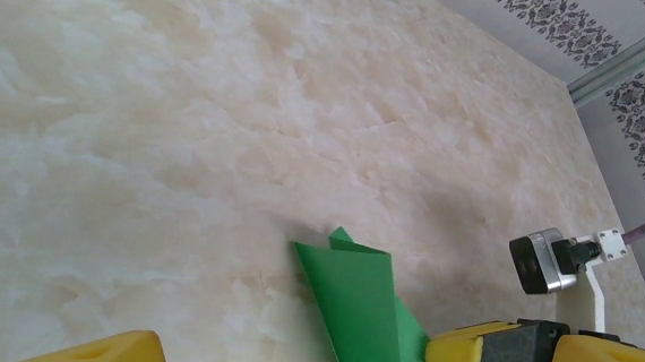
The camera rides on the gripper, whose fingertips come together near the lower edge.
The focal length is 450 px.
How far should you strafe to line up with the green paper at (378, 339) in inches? right 0.4
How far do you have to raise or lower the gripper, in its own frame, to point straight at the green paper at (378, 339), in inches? down 4.1
